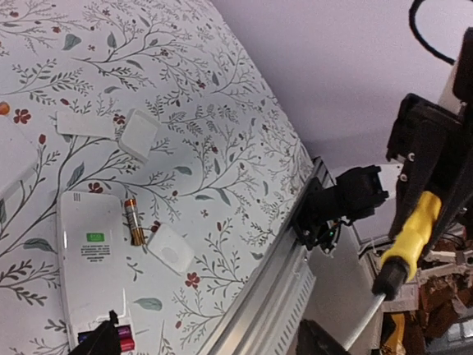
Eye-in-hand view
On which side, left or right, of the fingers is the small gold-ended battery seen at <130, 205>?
left
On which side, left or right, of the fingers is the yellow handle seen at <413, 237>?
right
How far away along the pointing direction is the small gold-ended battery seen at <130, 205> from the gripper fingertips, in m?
0.159 m
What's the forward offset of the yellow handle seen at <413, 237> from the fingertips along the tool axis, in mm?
31 mm
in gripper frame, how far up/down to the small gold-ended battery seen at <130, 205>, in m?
down: 0.030 m
